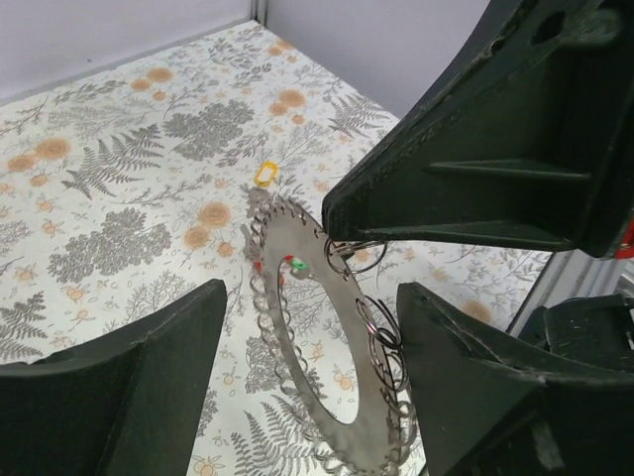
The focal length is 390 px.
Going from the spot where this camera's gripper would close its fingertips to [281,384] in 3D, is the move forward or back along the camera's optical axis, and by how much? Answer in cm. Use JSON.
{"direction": "forward", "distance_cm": 24.6}

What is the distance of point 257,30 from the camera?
0.761 meters

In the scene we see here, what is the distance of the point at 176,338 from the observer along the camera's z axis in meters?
0.101

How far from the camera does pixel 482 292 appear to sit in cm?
50.7

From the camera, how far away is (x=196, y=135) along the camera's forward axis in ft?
1.872

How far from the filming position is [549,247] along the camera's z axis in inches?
4.87

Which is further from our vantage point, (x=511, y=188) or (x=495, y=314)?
(x=495, y=314)

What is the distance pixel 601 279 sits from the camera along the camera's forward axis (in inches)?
21.86

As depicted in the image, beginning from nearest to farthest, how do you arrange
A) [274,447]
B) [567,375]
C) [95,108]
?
[567,375]
[274,447]
[95,108]

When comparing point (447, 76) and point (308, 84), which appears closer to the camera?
point (447, 76)

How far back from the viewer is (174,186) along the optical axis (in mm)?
510

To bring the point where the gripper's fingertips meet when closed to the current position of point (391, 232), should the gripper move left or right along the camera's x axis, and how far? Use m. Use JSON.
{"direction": "right", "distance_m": 0.027}

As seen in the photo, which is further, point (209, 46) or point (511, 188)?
point (209, 46)

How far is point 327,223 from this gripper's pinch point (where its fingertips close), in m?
0.036

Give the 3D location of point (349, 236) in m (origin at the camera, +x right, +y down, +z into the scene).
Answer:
(0.009, -0.002, 0.123)

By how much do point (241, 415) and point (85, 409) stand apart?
1.128 feet

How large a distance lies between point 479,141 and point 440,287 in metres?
0.409

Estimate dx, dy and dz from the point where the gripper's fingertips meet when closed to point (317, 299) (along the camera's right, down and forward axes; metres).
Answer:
(0.001, 0.049, 0.308)

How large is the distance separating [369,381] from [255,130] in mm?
529

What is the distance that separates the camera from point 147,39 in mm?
670

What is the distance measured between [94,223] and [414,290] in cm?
44.6

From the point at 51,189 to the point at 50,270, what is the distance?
118 millimetres

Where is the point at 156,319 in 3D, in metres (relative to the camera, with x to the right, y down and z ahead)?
(-0.043, 0.020, 0.102)

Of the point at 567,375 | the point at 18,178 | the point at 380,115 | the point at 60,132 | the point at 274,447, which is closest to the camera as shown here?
the point at 567,375

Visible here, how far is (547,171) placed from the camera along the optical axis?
116mm

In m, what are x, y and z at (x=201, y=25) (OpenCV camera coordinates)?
(-0.227, -0.419, 0.735)

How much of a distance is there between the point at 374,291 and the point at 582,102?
0.381m
